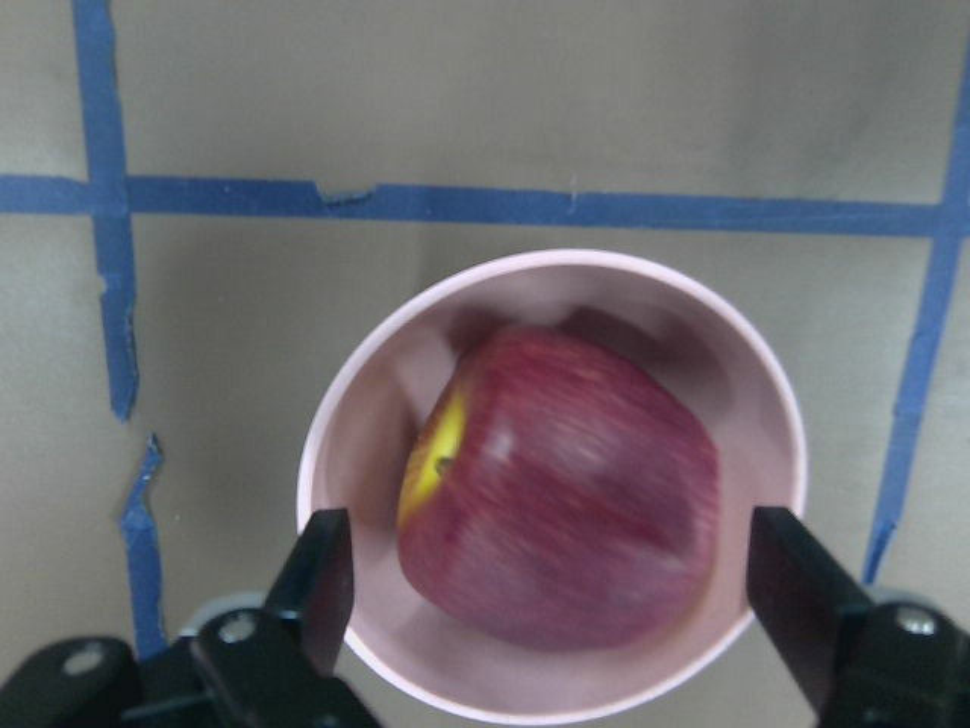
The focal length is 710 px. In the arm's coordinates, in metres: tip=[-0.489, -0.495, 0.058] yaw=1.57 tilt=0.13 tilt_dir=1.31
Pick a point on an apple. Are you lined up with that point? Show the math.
Apple: at (556, 507)
Going straight down, the gripper lands at: (543, 520)
Error right in the image ≈ 0.004 m
Error up in the image ≈ 0.003 m
Image right, in the arm's axes = (cos(yaw), sin(yaw)) = (cos(1.57), sin(1.57)) = (0.001, 1.000)
Image up, in the arm's axes = (-sin(yaw), cos(yaw)) = (-1.000, 0.001)
Move = error right × image right + error up × image up = 0.004 × (0.001, 1.000) + 0.003 × (-1.000, 0.001) = (-0.003, 0.004) m
New position = tip + move = (-0.489, -0.495) + (-0.003, 0.004) = (-0.492, -0.491) m
Distance to move = √((-0.003)² + 0.004²) = 0.005 m
Lined up (within 0.02 m)? 0.005 < 0.02, so yes
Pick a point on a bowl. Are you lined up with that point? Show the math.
Bowl: at (634, 307)
Going straight down, the gripper lands at: (543, 520)
Error right in the image ≈ 0.032 m
Error up in the image ≈ 0.043 m
Image right, in the arm's axes = (cos(yaw), sin(yaw)) = (cos(1.57), sin(1.57)) = (0.001, 1.000)
Image up, in the arm's axes = (-sin(yaw), cos(yaw)) = (-1.000, 0.001)
Move = error right × image right + error up × image up = 0.032 × (0.001, 1.000) + 0.043 × (-1.000, 0.001) = (-0.043, 0.032) m
New position = tip + move = (-0.489, -0.495) + (-0.043, 0.032) = (-0.532, -0.463) m
Distance to move = √((-0.043)² + 0.032²) = 0.054 m
Lined up (within 0.02 m)? 0.054 ≥ 0.02, so no
